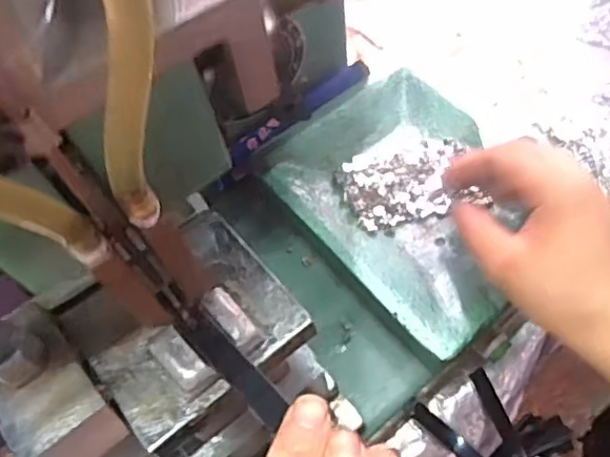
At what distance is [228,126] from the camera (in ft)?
1.405

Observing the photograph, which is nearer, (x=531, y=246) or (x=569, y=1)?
(x=531, y=246)

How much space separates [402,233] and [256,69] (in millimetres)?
255

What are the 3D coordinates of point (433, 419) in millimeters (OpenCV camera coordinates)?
(88, 129, 412)

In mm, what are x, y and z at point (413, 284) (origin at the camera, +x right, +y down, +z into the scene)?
(72, 36, 397)

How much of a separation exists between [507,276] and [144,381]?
185 millimetres

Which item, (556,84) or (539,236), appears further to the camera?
(556,84)

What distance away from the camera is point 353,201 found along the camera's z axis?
0.433 m

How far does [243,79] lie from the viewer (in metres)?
0.186

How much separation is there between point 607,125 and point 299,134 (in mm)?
270

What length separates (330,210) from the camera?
428mm

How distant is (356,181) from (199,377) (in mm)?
230

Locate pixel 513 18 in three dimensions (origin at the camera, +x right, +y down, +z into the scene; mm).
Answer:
(224, -227, 630)

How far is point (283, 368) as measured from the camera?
1.004ft

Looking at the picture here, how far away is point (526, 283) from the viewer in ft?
1.036

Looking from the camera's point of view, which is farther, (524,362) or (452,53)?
(452,53)

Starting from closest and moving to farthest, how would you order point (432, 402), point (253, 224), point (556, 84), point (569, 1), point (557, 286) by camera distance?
point (557, 286) → point (432, 402) → point (253, 224) → point (556, 84) → point (569, 1)

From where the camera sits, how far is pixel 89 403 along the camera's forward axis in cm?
25.0

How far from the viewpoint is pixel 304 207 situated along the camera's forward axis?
42.2 cm

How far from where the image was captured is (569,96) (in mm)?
549

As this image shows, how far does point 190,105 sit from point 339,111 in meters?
0.302

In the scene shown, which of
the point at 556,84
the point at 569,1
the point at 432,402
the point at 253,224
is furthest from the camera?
the point at 569,1

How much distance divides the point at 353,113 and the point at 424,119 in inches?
2.16
